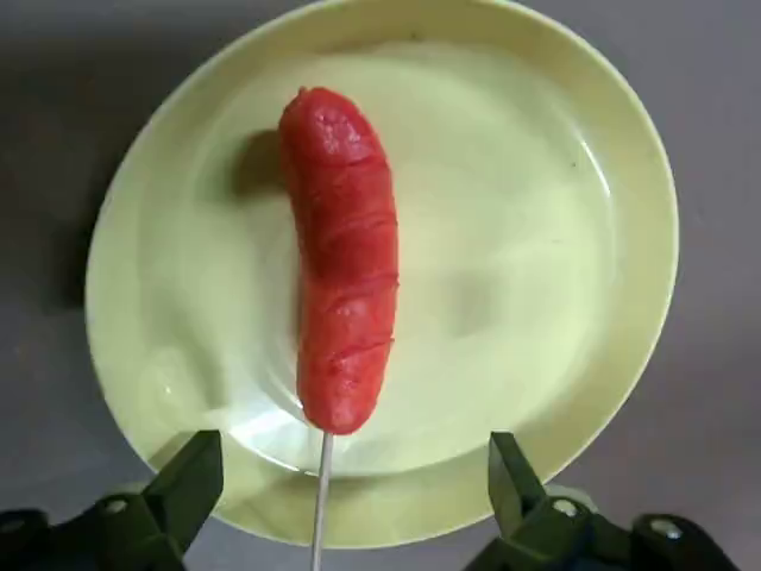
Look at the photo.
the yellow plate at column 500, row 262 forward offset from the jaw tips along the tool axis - 13 mm
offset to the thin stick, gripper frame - Left by 12 mm, down by 20 mm, back by 2 mm
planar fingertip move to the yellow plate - Right by 49 mm, up by 60 mm
